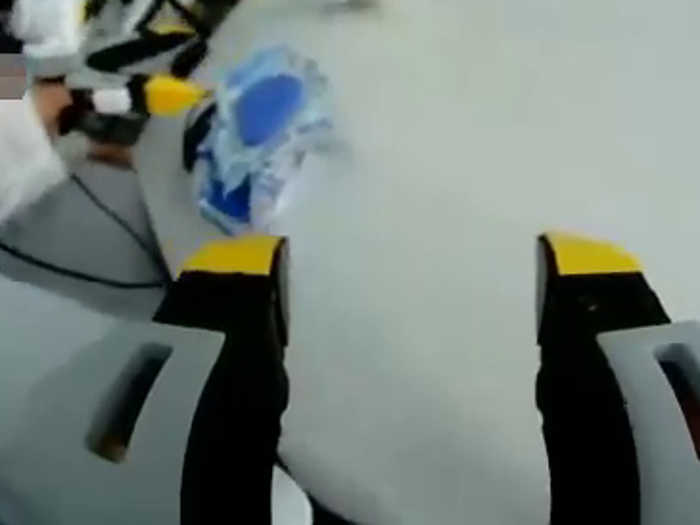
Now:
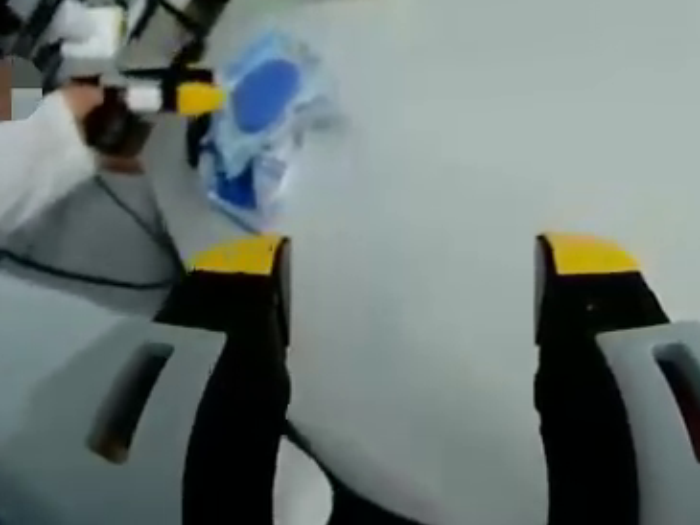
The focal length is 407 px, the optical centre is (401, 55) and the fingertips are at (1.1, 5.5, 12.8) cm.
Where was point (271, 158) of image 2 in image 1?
[270, 175]
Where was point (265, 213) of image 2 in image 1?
[260, 230]
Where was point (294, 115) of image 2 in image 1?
[296, 136]
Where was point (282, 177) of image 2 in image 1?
[280, 195]
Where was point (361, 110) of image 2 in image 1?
[366, 132]
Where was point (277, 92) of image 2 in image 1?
[279, 108]
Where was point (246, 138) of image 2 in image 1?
[245, 152]
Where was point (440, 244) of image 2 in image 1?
[439, 272]
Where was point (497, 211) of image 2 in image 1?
[498, 235]
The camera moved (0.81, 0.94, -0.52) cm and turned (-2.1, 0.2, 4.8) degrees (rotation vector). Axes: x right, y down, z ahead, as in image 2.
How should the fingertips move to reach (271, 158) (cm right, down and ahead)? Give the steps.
In image 1: (270, 175)
Lens distortion: too large to triangulate
Estimated depth ≈ 28.9 cm
Right of the camera ≈ -9.8 cm
Down from the camera ≈ 7.8 cm
Offset = (right, down, depth) − fingertips = (-9.8, 7.8, 28.9) − (1.1, 5.5, 12.8) = (-10.9, 2.3, 16.1) cm
Would closing now pinch that exact spot? no
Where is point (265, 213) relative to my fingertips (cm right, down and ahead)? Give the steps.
In image 1: (260, 230)
Lens distortion: too large to triangulate
Estimated depth ≈ 29.3 cm
Right of the camera ≈ -10.8 cm
Down from the camera ≈ 12.6 cm
Offset = (right, down, depth) − fingertips = (-10.8, 12.6, 29.3) − (1.1, 5.5, 12.8) = (-11.9, 7.1, 16.5) cm
Would closing now pinch that exact spot? no
